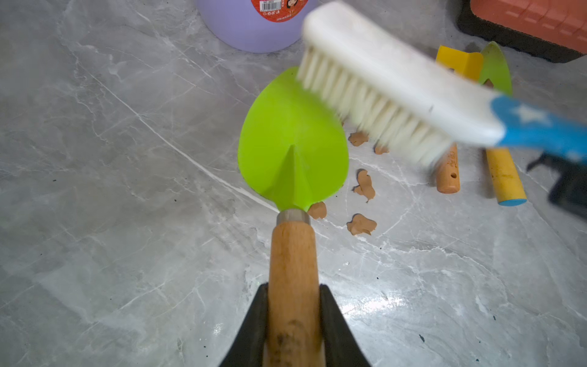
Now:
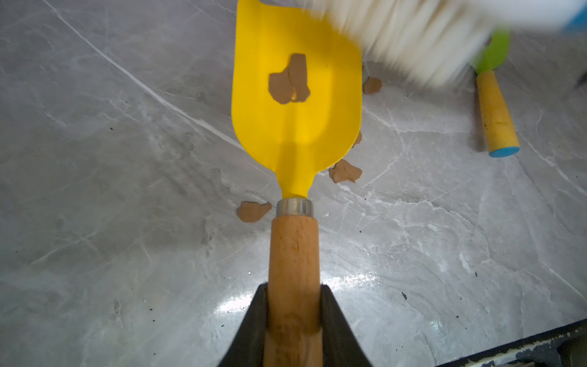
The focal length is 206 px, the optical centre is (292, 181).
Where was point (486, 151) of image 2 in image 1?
[496, 199]
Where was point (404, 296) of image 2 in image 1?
[422, 339]
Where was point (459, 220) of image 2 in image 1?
[473, 264]
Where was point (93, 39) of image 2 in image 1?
[163, 133]
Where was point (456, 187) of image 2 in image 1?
[468, 233]
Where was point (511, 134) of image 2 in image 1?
[517, 186]
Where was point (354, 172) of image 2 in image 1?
[369, 224]
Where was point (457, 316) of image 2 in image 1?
[477, 360]
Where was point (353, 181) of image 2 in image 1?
[369, 232]
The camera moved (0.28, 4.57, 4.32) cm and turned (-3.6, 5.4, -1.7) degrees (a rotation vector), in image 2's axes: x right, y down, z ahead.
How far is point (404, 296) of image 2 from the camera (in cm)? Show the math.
In image 1: (422, 339)
Lens distortion: small, but non-square pixels can throw off triangulation
Estimated depth ≈ 22.5 cm
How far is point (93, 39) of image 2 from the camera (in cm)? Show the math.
In image 1: (163, 133)
Lens distortion: small, but non-square pixels can throw off triangulation
Estimated depth ≈ 18.5 cm
